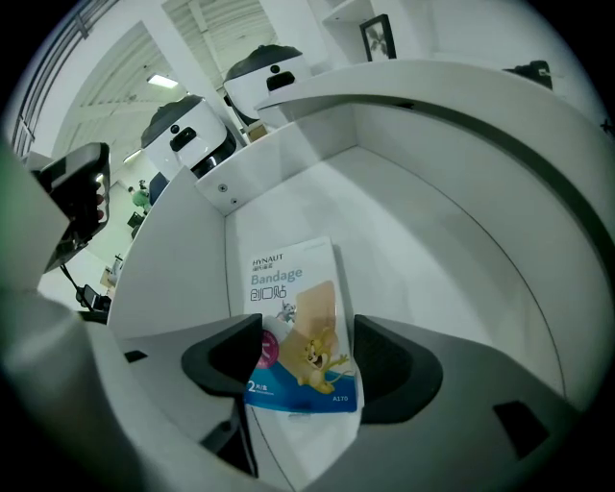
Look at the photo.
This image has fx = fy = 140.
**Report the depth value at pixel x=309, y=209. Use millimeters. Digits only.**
187

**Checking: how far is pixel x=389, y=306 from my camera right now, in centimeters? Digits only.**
10.5

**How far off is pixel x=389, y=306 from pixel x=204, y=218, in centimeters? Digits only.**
25.2

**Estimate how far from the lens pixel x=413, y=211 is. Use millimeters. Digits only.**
137

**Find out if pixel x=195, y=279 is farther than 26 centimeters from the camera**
no

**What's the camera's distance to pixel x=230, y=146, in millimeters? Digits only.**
791

